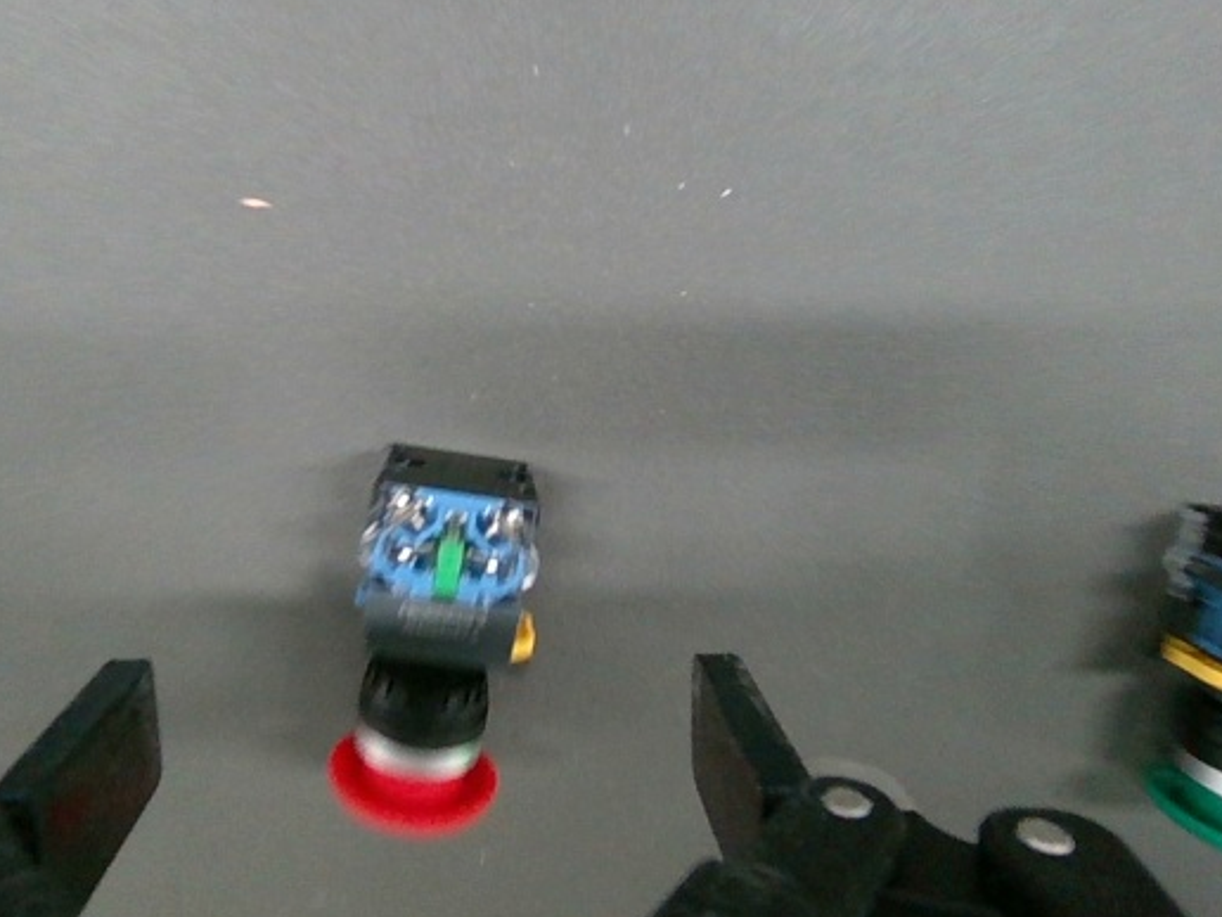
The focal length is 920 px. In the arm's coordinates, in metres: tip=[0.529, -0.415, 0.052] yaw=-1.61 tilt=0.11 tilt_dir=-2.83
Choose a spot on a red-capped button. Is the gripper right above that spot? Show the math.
Red-capped button: at (432, 633)
Going straight down, the gripper lands at: (430, 649)
Error right in the picture ≈ 0.000 m
Error up in the picture ≈ 0.004 m
Picture right, in the arm's axes = (cos(yaw), sin(yaw)) = (cos(-1.61), sin(-1.61)) = (-0.039, -0.999)
Picture up, in the arm's axes = (-sin(yaw), cos(yaw)) = (0.999, -0.039)
Move = error right · picture right + error up · picture up = 0.000 · (-0.039, -0.999) + 0.004 · (0.999, -0.039) = (0.004, 0.000) m
Goal = tip + move = (0.529, -0.415) + (0.004, 0.000) = (0.533, -0.415) m
Distance to move = √(0.004² + 0.000²) = 0.004 m
Lined up (within 0.02 m)? 0.004 < 0.02, so yes
